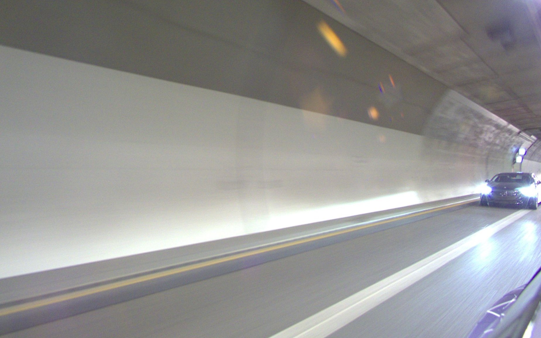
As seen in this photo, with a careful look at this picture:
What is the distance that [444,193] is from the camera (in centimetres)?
1482

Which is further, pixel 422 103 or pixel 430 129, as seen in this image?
pixel 430 129

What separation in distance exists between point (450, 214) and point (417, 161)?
12.2 ft

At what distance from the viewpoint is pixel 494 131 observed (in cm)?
2053

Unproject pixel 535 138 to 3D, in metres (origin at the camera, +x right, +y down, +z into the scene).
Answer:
(27.24, -3.02, 30.64)

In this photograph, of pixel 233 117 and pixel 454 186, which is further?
pixel 454 186

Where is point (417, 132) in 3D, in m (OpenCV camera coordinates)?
(6.36, -1.51, 12.76)

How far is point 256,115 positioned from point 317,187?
112 inches

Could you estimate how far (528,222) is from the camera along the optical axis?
8.57 metres

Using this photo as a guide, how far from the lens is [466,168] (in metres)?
18.2

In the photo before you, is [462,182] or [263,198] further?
[462,182]

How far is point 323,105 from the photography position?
325 inches

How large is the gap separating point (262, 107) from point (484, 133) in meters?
18.8

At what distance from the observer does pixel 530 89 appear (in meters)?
13.8

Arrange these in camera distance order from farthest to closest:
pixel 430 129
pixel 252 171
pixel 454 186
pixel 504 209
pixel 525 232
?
pixel 454 186 → pixel 430 129 → pixel 504 209 → pixel 525 232 → pixel 252 171

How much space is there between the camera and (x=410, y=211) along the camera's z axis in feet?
33.6

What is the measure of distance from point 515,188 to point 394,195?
530 cm

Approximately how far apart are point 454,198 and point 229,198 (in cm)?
1341

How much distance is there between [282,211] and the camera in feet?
23.5

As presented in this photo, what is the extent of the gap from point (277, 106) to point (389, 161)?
6324mm

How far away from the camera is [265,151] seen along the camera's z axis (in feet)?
23.3

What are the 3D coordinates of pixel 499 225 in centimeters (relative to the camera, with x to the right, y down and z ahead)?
(638, 151, 826)

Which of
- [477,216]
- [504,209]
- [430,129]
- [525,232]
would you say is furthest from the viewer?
[430,129]
